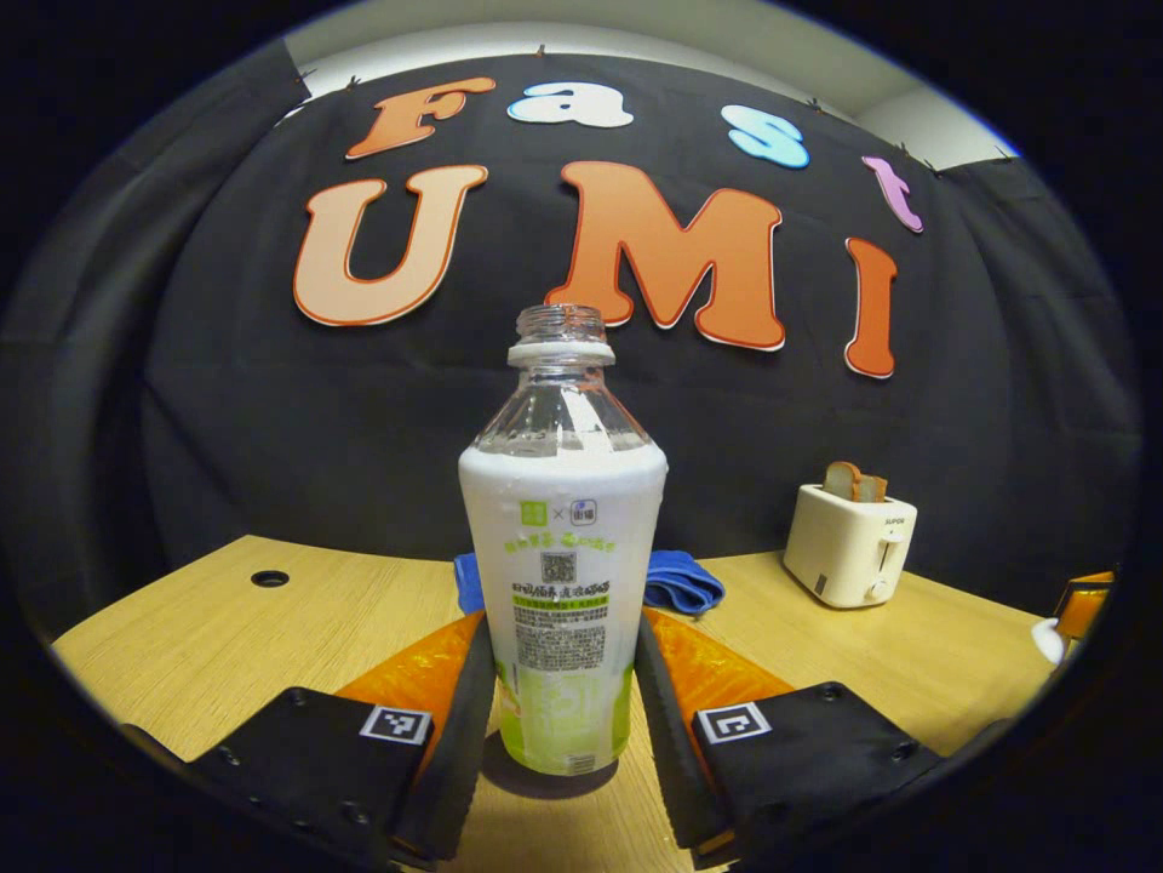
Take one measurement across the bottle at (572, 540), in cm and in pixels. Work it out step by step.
Real span ≈ 4.7 cm
Endpoints: (470, 526), (649, 552)
Span in the image = sqrt((649 - 470)^2 + (552 - 526)^2) = 181 px
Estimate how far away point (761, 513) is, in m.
0.54
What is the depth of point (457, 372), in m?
0.45
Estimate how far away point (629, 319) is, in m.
0.45
